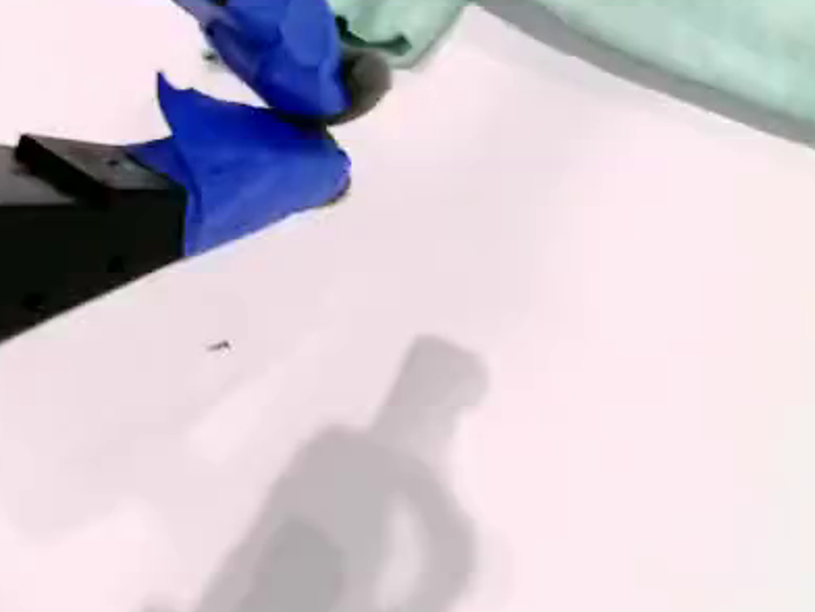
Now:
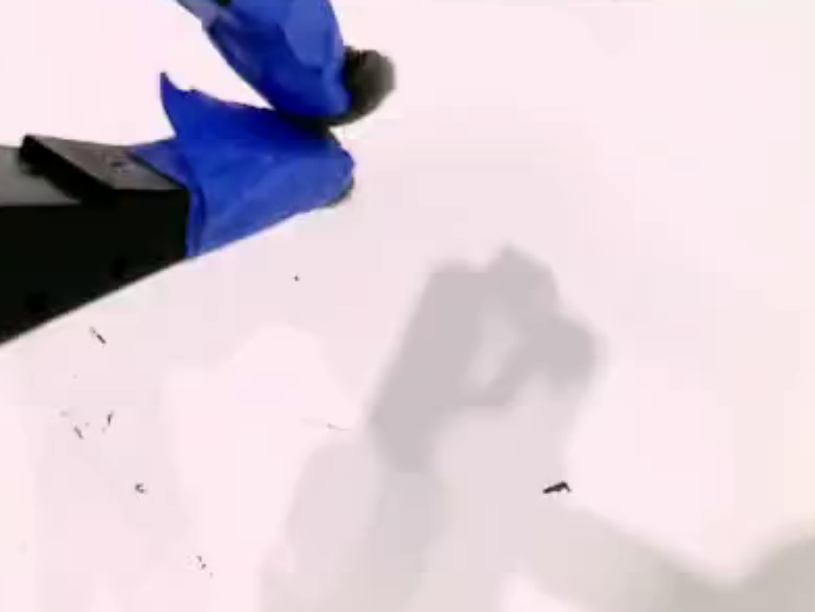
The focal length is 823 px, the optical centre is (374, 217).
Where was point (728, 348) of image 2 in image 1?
[349, 216]
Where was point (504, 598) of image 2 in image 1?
[151, 404]
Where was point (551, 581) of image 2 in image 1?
[188, 390]
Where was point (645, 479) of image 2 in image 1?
[272, 310]
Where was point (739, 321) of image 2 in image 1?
[360, 198]
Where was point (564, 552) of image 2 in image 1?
[203, 367]
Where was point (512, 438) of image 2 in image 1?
[193, 284]
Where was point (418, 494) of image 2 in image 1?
[115, 330]
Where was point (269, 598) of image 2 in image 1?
out of view
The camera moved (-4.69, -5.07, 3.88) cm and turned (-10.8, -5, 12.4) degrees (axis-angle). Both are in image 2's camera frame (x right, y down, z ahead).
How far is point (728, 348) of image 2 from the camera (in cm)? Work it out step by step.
Match in image 1: (349, 216)
Lens distortion: small
With the camera's turn undone = (349, 216) rotated by (10.8, 5, -12.4) degrees = (404, 58)
Shift in x = 404 − 728 = -324 px
Pixels from centre = 404 − 374 = 30 px
Depth = (focal length × move right − pixels from centre × move ahead) / shift = (823 × (-4.69) − 30 × 3.88) / (-324) = (-3859.87 − 116.4) / (-324) = -3976.27 / (-324) = 12.3 cm
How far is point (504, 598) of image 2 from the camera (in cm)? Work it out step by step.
Match in image 1: (151, 404)
Lens distortion: small
With the camera's turn undone = (151, 404) rotated by (10.8, 5, -12.4) degrees = (258, 279)
Shift in y = 279 − 598 = -319 px
Pixels from centre = 279 − 217 = 62 px
Depth = (focal length × move down − pixels from centre × move ahead) / shift = (823 × (-5.07) − 62 × 3.88) / (-319) = (-4172.61 − 240.56) / (-319) = -4413.17 / (-319) = 13.8 cm
